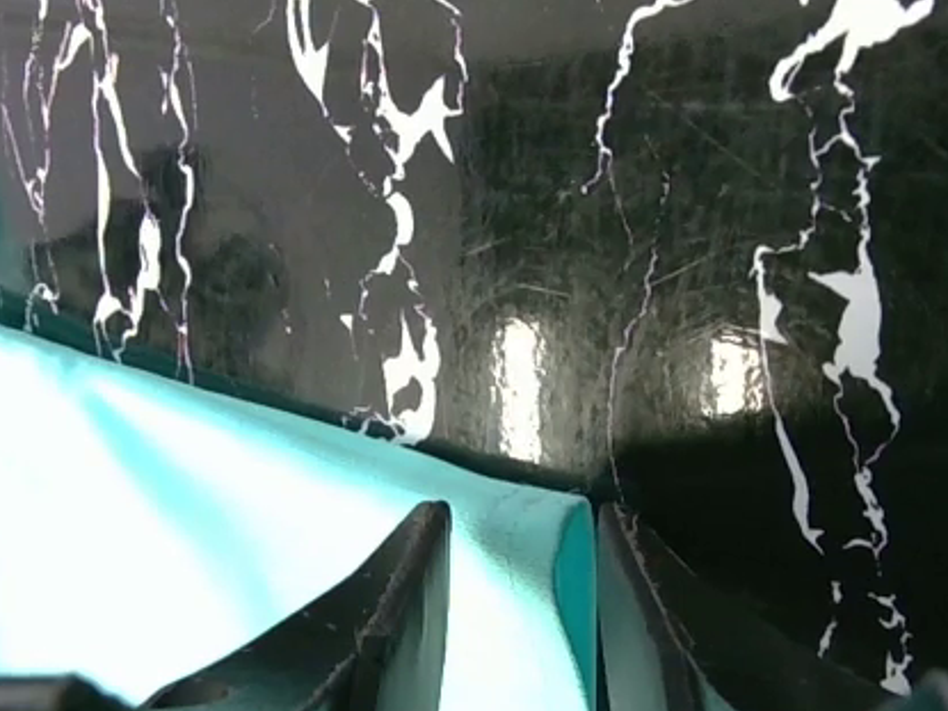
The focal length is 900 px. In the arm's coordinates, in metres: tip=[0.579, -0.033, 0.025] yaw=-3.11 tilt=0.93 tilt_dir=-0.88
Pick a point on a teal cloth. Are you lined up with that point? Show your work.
Teal cloth: pixel (53, 508)
Spot straight below the gripper: (542, 511)
Error right in the picture ≈ -0.211 m
Error up in the picture ≈ -0.042 m
Picture right, in the arm's axes = (cos(yaw), sin(yaw)) = (cos(-3.11), sin(-3.11)) = (-1.000, -0.032)
Picture up, in the arm's axes = (-sin(yaw), cos(yaw)) = (0.032, -1.000)
Move = error right × picture right + error up × picture up = -0.211 × (-1.000, -0.032) + (-0.042) × (0.032, -1.000) = (0.210, 0.049) m
Target = tip + move = (0.579, -0.033) + (0.210, 0.049) = (0.789, 0.016) m
Distance to move = √(0.210² + 0.049²) = 0.216 m
Lined up (within 0.02 m)? 0.216 ≥ 0.02, so no
